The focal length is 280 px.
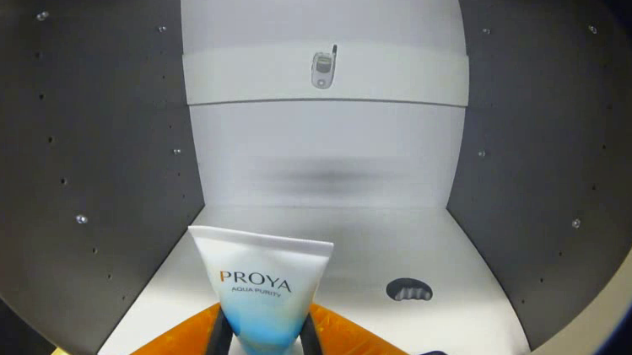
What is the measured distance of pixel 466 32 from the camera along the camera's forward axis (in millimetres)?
252

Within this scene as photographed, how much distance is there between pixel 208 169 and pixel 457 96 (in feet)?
1.087

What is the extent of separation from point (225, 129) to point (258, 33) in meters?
0.138

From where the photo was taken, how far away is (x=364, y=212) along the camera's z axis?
1.147 feet

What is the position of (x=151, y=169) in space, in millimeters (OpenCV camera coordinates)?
(-154, -10, 228)

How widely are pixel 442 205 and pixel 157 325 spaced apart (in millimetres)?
369

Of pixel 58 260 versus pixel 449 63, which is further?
pixel 449 63

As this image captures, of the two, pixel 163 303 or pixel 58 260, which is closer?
pixel 58 260

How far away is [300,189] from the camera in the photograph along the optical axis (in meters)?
0.348

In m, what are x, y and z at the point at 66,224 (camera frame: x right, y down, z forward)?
(-0.155, 0.033, 0.119)

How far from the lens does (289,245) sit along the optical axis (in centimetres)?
8.5

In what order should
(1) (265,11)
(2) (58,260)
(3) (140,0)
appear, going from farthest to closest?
(1) (265,11)
(3) (140,0)
(2) (58,260)

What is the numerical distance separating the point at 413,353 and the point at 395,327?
31 millimetres

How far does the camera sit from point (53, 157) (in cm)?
11.0

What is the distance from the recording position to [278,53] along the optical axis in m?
0.276

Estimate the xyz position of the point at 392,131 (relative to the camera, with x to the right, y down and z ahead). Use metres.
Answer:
(0.091, -0.062, 0.313)

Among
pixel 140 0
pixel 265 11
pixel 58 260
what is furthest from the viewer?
pixel 265 11

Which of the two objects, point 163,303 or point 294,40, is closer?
point 163,303

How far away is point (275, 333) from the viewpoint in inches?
4.30

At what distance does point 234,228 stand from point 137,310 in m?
0.162

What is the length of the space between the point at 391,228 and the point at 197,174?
255 mm

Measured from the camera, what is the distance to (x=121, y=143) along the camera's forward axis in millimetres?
181

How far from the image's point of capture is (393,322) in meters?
0.185
